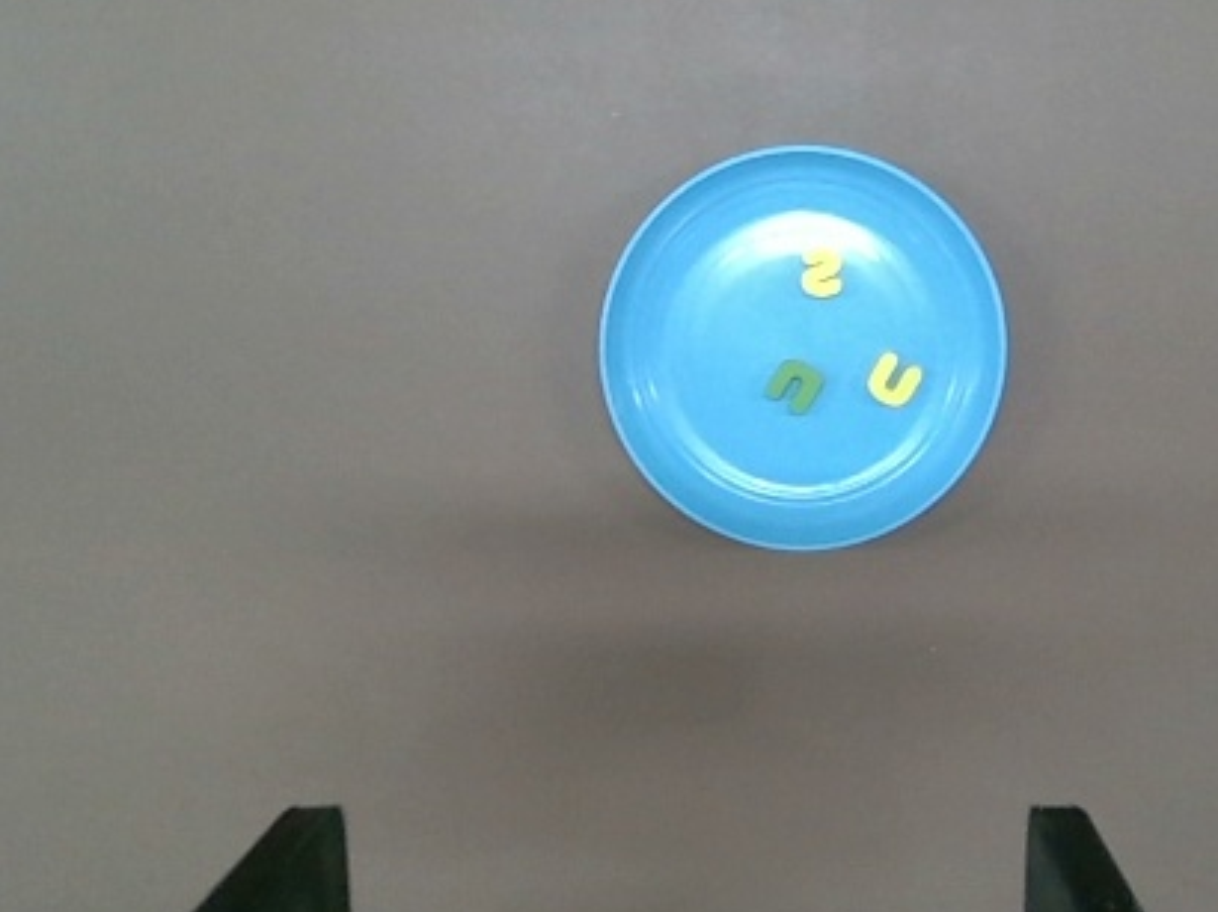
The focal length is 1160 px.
[request] What's the actual width across the blue plate? Measure in centimeters. Answer in a sentence.
[reply] I'd estimate 19.7 cm.
